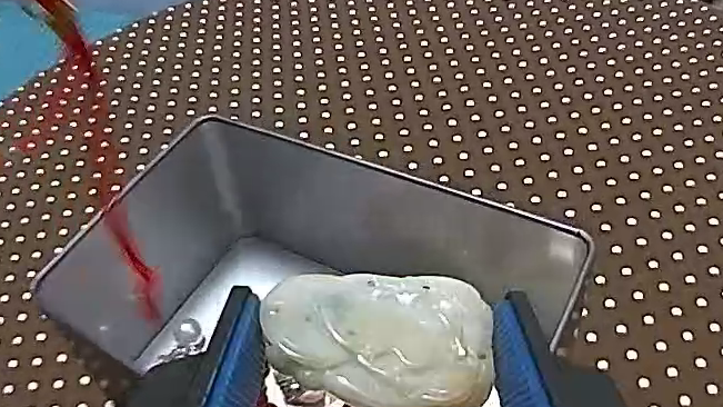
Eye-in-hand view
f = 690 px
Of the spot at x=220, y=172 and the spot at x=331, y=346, the spot at x=331, y=346 is higher.
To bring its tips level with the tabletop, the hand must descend 10.0 centimetres.
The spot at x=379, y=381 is 10.8 centimetres above the tabletop.
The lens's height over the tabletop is 21.2 centimetres.
